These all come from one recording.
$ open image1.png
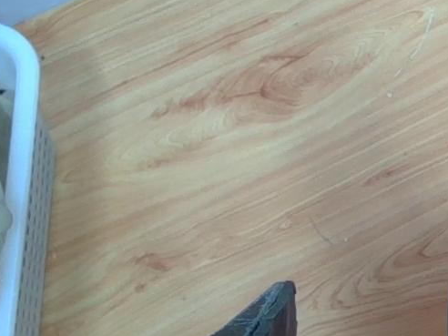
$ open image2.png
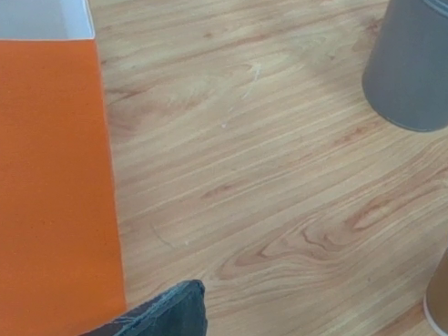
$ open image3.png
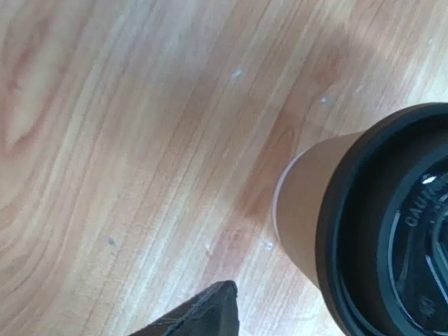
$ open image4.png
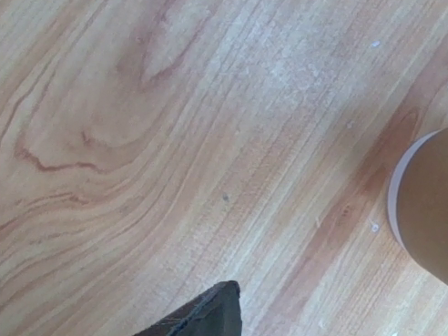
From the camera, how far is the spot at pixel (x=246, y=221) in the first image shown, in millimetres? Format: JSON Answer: {"value_mm": 459}
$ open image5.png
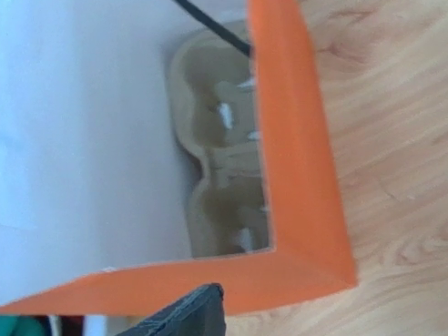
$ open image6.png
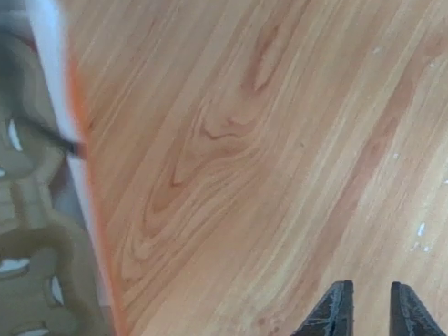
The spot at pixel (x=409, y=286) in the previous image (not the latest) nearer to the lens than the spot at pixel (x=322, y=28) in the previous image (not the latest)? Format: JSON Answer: {"value": true}
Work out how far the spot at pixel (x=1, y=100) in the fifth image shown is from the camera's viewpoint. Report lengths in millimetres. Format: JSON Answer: {"value_mm": 288}
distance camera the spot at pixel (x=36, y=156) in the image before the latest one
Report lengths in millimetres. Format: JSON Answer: {"value_mm": 303}
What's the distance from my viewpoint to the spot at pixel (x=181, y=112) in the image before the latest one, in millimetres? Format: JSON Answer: {"value_mm": 475}
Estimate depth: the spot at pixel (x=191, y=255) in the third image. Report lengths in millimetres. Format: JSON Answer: {"value_mm": 255}
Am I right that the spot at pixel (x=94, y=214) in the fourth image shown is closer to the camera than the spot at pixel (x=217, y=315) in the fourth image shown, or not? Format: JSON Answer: {"value": false}
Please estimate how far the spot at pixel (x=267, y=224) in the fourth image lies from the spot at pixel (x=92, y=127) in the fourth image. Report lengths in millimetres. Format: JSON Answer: {"value_mm": 70}
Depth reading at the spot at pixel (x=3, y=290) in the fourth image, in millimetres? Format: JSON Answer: {"value_mm": 213}
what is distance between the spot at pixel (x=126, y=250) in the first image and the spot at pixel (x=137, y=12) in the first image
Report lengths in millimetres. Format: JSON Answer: {"value_mm": 203}
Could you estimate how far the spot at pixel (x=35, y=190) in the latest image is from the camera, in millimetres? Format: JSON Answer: {"value_mm": 420}
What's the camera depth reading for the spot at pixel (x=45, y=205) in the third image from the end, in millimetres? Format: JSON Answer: {"value_mm": 213}
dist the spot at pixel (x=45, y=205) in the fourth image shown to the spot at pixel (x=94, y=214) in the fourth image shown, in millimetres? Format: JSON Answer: {"value_mm": 15}
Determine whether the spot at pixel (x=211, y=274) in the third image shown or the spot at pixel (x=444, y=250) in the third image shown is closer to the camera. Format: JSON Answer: {"value": "spot at pixel (x=444, y=250) in the third image shown"}
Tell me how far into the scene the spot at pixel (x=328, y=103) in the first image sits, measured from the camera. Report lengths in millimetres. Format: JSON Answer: {"value_mm": 476}
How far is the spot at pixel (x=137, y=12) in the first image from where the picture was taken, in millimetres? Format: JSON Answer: {"value_mm": 540}
